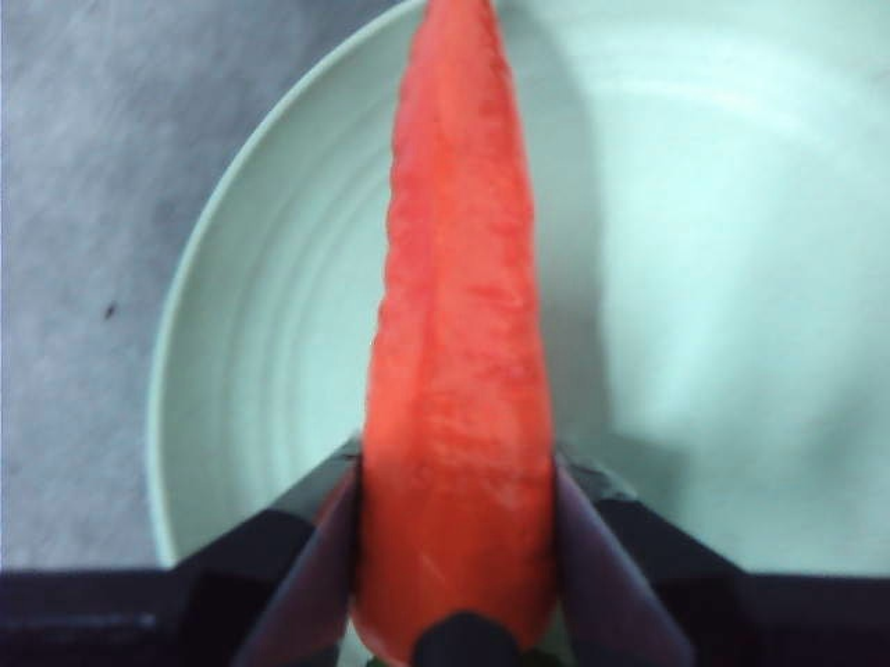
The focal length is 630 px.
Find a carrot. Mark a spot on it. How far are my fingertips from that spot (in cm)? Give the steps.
Where the fingertips would meet: at (455, 452), depth ~ 13.4 cm
Carrot: at (458, 349), depth ~ 11.2 cm
Ahead = object depth - fingertip depth = 11.2 - 13.4 = -2.2 cm
Right of the fingertips ~ 0.0 cm
Down from the fingertips ~ -2.3 cm
Total distance = sqrt(ahead**2 + right**2 + down**2) = sqrt((-2.2)**2 + 0.0**2 + (-2.3)**2) = 3.2 cm
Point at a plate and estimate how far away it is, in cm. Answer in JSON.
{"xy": [694, 278], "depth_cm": 14.3}
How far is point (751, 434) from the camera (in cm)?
13.1
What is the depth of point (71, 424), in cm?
18.7
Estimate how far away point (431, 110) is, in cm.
12.7
